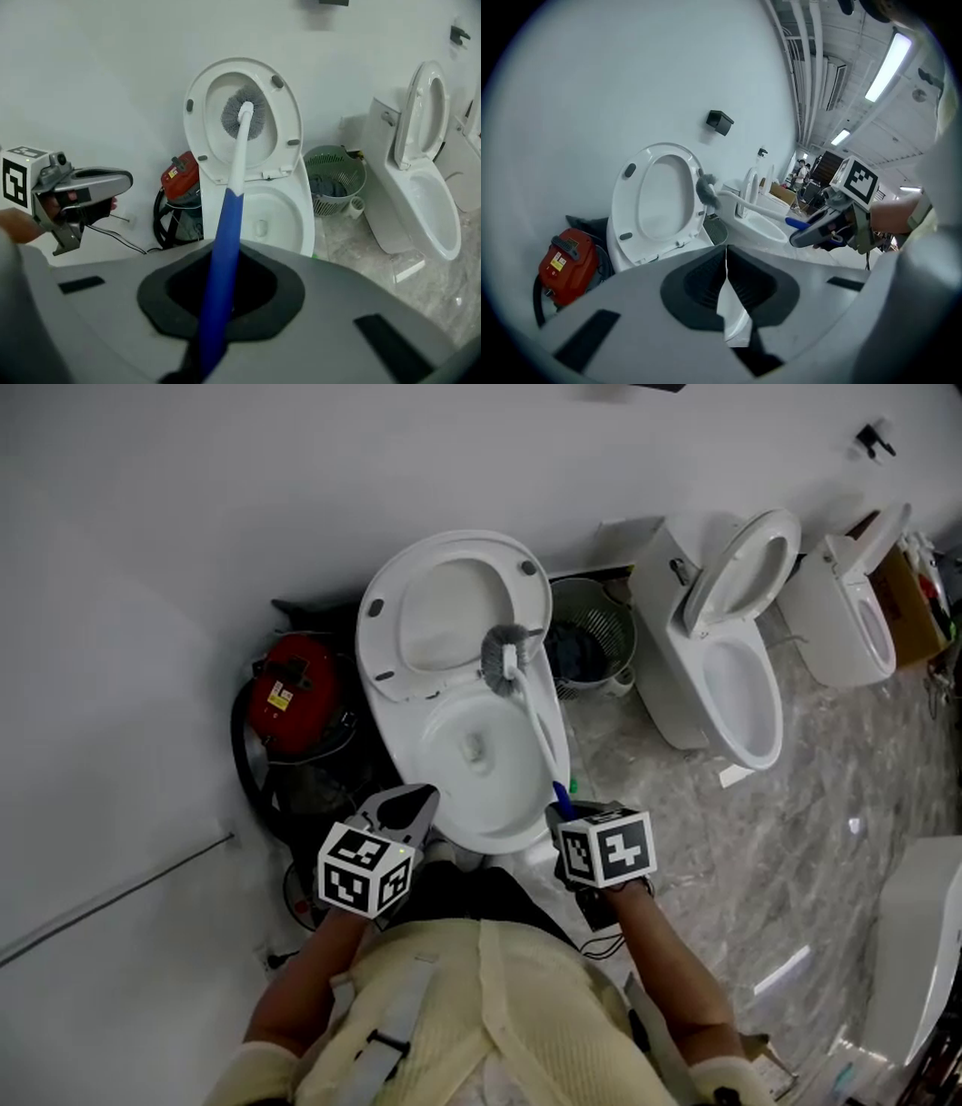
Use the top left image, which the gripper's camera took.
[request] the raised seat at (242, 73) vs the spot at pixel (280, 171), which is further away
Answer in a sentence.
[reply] Out of the raised seat at (242, 73) and the spot at pixel (280, 171), the one further from the camera is the spot at pixel (280, 171).
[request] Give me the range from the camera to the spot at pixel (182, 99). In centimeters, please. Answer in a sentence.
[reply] Along the camera's viewing axis, the spot at pixel (182, 99) is 60.3 cm out.
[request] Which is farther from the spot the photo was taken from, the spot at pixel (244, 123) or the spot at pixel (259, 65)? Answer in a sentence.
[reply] Comparing the spot at pixel (259, 65) and the spot at pixel (244, 123), the more distant object is the spot at pixel (259, 65).
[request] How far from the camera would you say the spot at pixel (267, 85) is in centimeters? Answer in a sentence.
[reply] In camera coordinates, the spot at pixel (267, 85) has a depth of 30.2 cm.
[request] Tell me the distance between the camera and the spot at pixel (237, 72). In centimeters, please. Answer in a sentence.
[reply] Looking through the camera, the spot at pixel (237, 72) is about 28.4 cm away.
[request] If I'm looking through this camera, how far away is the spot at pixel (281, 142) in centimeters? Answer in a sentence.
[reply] The distance from the camera to the spot at pixel (281, 142) is 41.6 cm.
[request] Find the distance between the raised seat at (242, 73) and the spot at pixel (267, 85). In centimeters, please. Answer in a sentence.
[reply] Between the raised seat at (242, 73) and the spot at pixel (267, 85), the distance is 7.6 cm.
